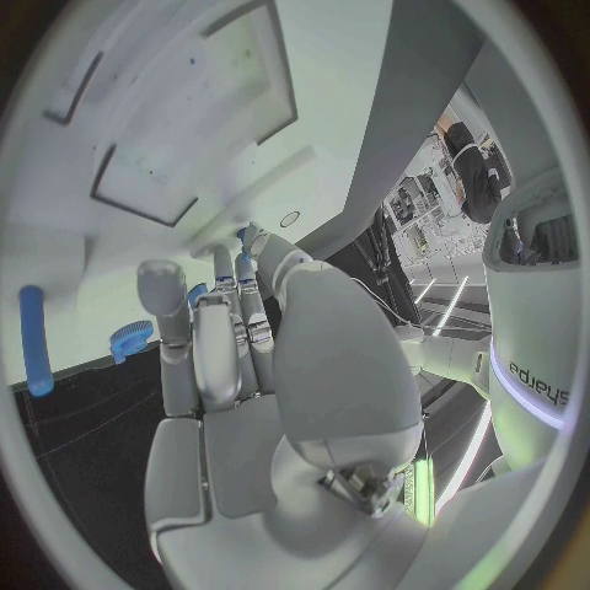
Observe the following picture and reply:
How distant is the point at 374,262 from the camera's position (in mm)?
689

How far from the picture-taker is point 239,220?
4.61 inches

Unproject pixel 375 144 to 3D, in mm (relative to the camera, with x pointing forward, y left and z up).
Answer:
(121, -82, 114)

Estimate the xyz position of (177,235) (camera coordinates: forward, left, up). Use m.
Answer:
(0.091, 0.072, 0.031)

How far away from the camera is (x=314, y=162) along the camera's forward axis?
4.23 inches

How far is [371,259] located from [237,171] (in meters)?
0.733

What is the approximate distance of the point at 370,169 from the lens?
16.2 cm

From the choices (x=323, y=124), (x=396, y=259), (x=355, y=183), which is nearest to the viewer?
(x=323, y=124)

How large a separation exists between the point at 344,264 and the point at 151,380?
1.012m

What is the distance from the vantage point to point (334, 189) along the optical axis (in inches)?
6.46

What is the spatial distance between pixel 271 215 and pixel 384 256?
654mm

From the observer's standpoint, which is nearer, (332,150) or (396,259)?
(332,150)

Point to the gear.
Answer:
(129,336)

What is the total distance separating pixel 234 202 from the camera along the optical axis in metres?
0.097

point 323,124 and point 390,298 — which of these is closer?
point 323,124

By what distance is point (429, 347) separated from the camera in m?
0.361

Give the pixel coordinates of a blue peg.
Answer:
(35, 357)

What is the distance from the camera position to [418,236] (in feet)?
9.140

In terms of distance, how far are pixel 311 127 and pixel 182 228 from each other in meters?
0.092
